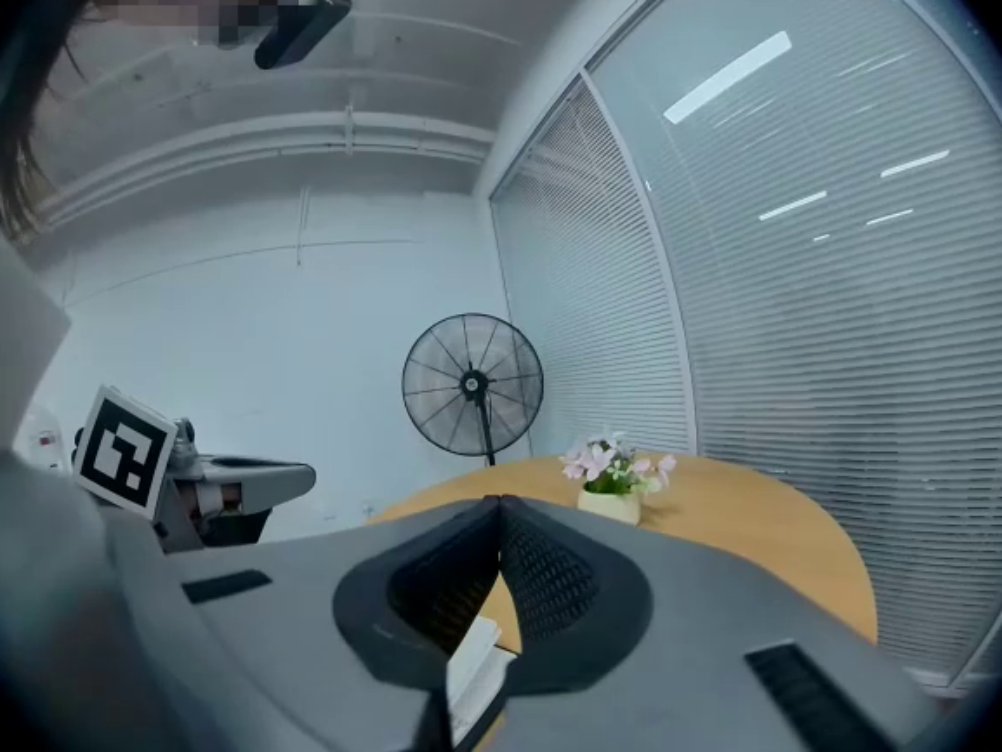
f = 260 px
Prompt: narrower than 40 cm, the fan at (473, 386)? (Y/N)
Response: N

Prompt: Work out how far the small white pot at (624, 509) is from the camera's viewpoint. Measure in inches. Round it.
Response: 17 in

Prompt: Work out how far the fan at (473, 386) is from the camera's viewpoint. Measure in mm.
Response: 1453 mm

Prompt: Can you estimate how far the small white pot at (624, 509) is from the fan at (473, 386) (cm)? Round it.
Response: 111 cm

